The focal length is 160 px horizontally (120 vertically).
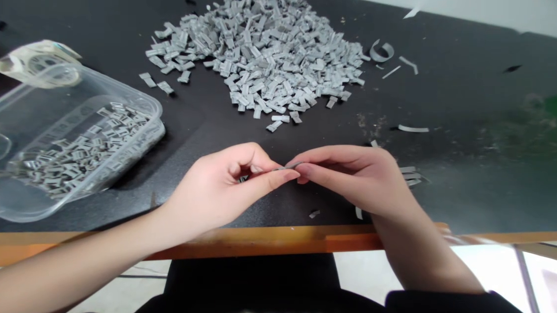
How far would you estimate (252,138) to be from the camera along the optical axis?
22.2 cm

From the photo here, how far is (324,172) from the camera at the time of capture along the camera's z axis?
0.416 feet

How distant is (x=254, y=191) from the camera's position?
0.369ft

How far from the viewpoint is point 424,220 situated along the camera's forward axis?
0.150 metres

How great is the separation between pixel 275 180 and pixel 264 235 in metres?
0.137

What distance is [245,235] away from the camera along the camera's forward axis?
192mm

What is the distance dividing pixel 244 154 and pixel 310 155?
0.057 meters

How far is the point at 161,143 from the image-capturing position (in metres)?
0.201

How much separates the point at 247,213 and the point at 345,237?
143 mm

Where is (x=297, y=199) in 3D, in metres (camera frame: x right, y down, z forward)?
(0.026, 0.079, 0.214)

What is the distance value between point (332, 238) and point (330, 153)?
175mm

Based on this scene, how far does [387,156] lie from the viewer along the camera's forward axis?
134mm

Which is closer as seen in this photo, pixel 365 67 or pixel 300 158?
pixel 300 158

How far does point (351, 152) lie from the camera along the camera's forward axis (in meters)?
0.131

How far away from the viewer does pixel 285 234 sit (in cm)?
20.2

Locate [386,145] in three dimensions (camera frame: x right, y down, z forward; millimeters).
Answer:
(175, -24, 267)

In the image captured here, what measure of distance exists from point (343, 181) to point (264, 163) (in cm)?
6.4

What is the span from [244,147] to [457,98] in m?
0.434

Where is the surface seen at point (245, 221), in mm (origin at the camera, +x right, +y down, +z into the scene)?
(-44, 115, 198)
